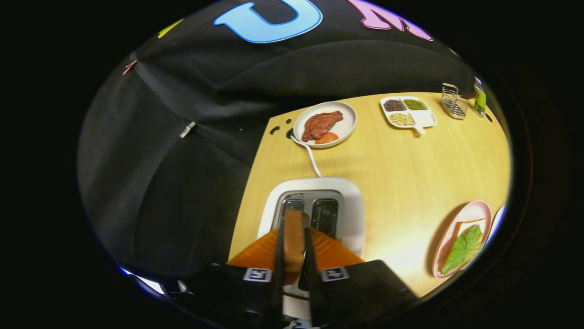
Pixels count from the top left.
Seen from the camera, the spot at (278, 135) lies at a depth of 21.3 inches.
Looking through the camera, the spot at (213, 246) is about 23.3 inches away.
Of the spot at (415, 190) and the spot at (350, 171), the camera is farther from the spot at (350, 171).
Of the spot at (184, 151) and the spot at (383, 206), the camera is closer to the spot at (383, 206).
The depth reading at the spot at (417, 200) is 8.7 inches.
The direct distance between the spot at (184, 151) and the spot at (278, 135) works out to 19.1 inches.
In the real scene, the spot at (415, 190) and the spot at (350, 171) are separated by 6.4 inches, point to point.
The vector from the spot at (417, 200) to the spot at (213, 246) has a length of 33.6 inches.
